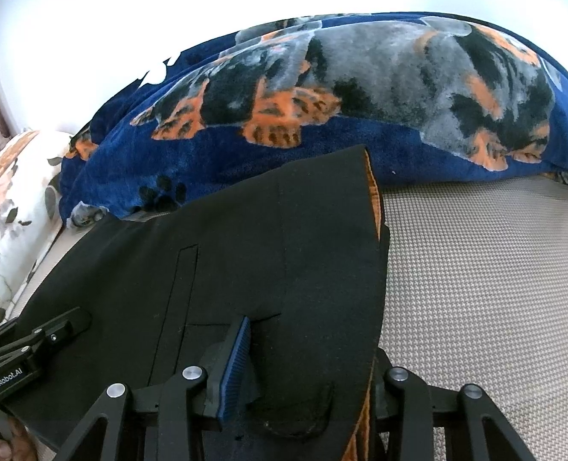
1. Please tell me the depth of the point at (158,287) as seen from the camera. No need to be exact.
~0.16 m
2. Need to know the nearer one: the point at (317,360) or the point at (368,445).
the point at (368,445)
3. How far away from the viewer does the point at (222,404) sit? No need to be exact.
~0.06 m
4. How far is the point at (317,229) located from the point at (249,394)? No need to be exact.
~0.08 m
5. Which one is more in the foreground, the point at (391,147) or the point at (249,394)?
the point at (249,394)
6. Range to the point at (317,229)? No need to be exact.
~0.13 m
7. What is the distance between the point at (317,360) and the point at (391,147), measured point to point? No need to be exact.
~0.16 m
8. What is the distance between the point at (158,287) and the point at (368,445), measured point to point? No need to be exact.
~0.15 m
